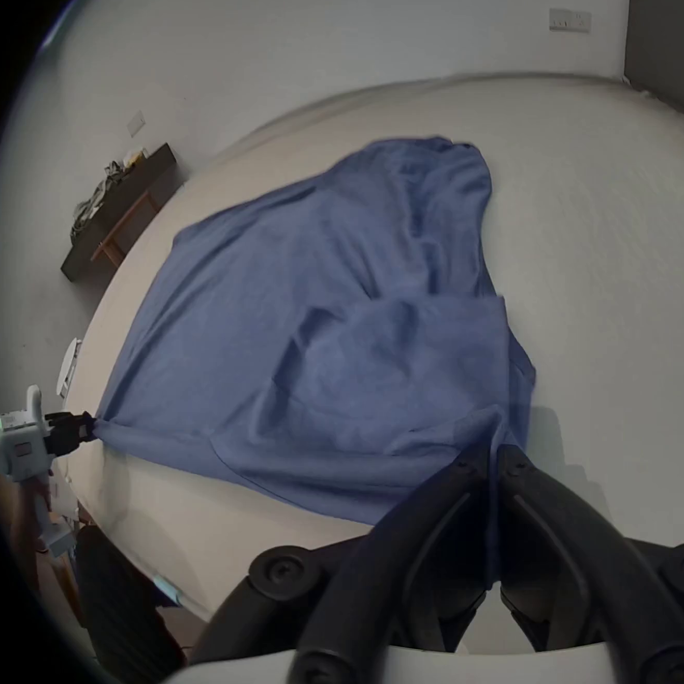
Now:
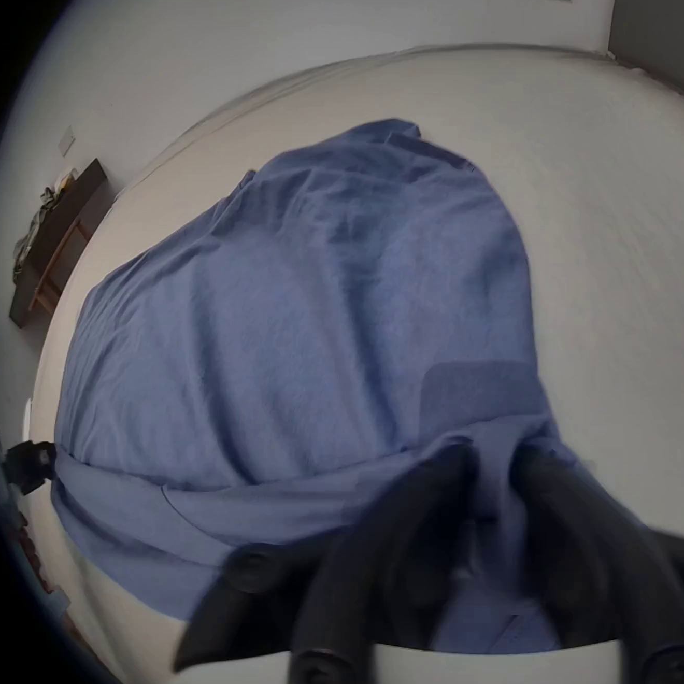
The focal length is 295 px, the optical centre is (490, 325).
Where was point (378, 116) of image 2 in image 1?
[425, 133]
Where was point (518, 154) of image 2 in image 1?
[508, 155]
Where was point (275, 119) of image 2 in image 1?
[345, 126]
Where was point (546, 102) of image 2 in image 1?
[543, 121]
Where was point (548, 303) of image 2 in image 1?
[501, 220]
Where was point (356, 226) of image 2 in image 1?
[409, 186]
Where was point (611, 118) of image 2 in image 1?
[589, 130]
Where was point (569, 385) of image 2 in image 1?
[502, 250]
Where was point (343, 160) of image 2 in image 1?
[403, 155]
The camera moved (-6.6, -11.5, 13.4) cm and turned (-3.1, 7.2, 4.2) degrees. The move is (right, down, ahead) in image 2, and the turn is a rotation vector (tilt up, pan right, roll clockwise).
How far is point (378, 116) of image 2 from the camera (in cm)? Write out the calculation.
In image 1: (425, 133)
Lens distortion: too large to triangulate
Depth by eye ≈ 30.5 cm
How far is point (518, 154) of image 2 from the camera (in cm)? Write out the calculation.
In image 1: (508, 155)
Lens distortion: too large to triangulate
Depth by eye ≈ 24.3 cm
